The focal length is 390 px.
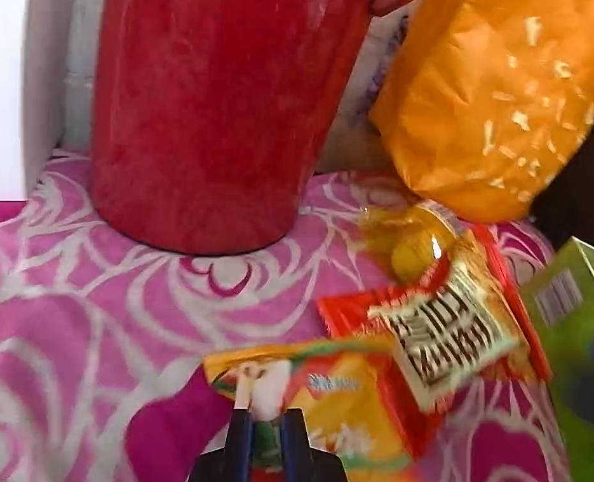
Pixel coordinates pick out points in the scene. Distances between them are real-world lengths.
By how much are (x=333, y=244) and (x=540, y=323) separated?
16.0cm

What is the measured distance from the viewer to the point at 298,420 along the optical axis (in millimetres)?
102

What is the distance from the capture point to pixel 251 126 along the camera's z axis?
0.592 ft

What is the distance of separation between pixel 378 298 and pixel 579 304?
15.1cm

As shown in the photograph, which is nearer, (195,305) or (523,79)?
(195,305)

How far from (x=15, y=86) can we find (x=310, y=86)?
144mm

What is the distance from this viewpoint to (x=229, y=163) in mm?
187

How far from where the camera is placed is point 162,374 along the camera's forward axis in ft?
0.446

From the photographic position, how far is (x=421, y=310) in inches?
6.39

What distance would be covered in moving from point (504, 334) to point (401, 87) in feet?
0.491

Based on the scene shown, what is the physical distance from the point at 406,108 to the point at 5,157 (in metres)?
0.222

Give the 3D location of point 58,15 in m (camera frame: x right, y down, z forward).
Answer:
(-0.129, -0.139, 0.168)

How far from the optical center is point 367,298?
0.582 feet

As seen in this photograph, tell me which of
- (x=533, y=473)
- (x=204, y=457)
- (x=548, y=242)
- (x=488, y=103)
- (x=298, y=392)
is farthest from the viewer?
(x=548, y=242)

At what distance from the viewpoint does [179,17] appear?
0.137 meters

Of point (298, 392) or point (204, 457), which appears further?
point (298, 392)

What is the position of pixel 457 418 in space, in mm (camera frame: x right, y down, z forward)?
(83, 86, 172)

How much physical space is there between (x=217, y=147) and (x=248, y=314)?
0.261 feet

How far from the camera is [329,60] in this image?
0.567 feet

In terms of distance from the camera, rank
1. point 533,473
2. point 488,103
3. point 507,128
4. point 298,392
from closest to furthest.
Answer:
point 298,392 < point 533,473 < point 488,103 < point 507,128

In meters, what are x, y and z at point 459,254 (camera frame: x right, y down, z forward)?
(0.075, 0.004, 0.171)

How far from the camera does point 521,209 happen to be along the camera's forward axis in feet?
1.100
